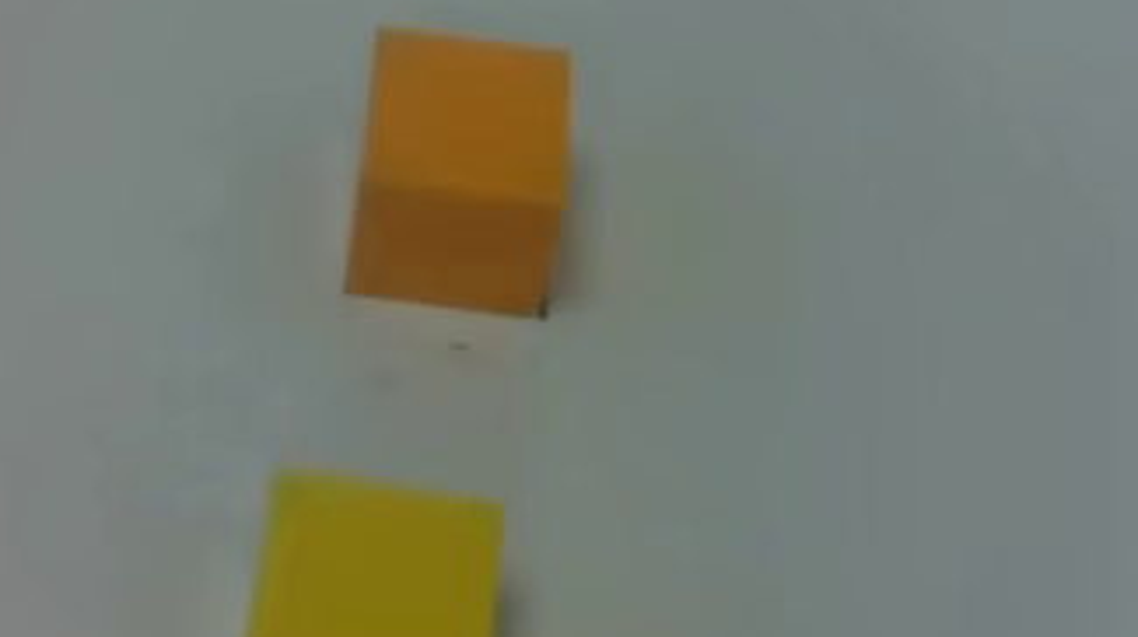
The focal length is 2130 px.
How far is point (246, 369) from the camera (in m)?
0.428
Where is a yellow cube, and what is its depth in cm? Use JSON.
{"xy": [376, 582], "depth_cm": 36.3}
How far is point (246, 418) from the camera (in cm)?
42.1
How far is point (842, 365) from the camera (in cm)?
45.9
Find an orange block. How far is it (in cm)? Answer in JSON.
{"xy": [463, 176], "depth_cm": 41.7}
